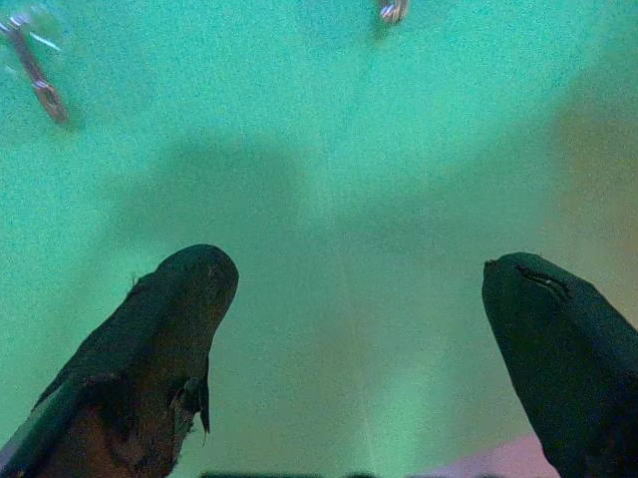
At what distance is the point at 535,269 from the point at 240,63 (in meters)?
0.118

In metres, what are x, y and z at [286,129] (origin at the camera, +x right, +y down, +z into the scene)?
(-0.012, -0.042, 0.157)

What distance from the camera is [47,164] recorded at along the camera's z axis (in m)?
0.146

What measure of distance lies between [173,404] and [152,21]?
12.4cm

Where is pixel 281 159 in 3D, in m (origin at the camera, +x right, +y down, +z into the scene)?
(-0.015, -0.031, 0.160)

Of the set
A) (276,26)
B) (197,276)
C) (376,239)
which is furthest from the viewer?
(376,239)

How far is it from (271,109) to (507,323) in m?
0.110

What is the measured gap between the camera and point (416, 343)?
8.44 inches

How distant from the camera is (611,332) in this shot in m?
0.065

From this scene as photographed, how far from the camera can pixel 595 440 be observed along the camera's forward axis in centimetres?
6.3

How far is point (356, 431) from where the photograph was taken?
24.4cm

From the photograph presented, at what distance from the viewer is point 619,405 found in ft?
0.196

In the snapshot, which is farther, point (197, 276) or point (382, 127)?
point (382, 127)

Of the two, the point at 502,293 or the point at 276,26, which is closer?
the point at 502,293

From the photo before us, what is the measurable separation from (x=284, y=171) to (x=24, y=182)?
0.306 feet

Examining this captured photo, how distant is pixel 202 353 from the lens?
3.27 inches

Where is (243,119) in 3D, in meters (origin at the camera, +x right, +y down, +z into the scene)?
(-0.028, -0.045, 0.153)

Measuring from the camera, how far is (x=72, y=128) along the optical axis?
14.3cm

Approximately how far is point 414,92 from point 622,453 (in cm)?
13.4

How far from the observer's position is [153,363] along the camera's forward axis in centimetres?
6.5

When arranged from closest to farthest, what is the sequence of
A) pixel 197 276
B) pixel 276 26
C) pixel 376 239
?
pixel 197 276 → pixel 276 26 → pixel 376 239

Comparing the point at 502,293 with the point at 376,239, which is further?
the point at 376,239

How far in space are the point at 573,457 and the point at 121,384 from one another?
2.86 inches
